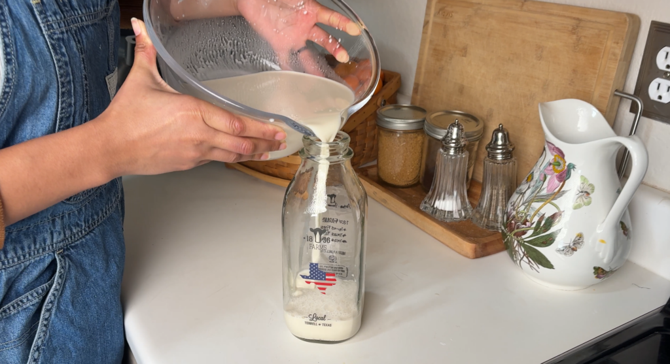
Prompt: Distance between the glass pepper shaker near <496, 181> and the wooden serving tray near <434, 227> please
(1) 5 centimeters
(2) 11 centimeters
Response: (2)

Prompt: Find which of the mason jar metal lid near <447, 118> and the white ceramic pitcher lies farther from the camera.
(1) the white ceramic pitcher
(2) the mason jar metal lid
Response: (2)

Prompt: What distance is there between the white ceramic pitcher near <574, 200> and the mason jar metal lid near <447, 118>?
(1) 28 centimeters
(2) 223 centimeters
(3) 112 centimeters
(4) 56 centimeters
Response: (1)

